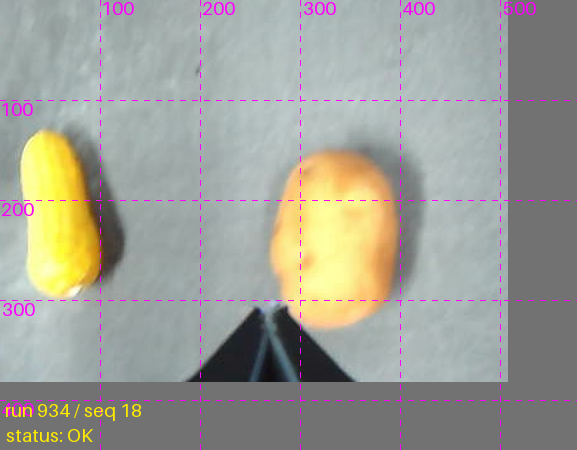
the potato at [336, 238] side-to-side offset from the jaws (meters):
0.029 to the right
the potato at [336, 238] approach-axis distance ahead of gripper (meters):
0.126
